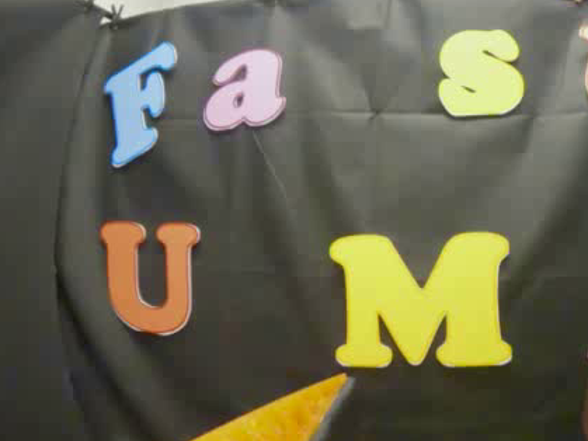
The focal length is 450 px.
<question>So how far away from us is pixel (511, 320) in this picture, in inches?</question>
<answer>It's about 31.4 inches away.</answer>
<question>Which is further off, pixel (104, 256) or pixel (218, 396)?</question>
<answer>Pixel (104, 256) sits farther back.</answer>
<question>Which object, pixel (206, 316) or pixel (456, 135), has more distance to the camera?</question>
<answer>Pixel (206, 316) is more distant.</answer>
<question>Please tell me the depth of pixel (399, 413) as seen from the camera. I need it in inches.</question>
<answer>Approximately 33.9 inches.</answer>
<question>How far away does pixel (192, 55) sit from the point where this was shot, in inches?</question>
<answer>It's roughly 45.3 inches from the lens.</answer>
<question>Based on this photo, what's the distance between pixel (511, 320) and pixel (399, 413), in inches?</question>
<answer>I'd say 13.1 inches.</answer>
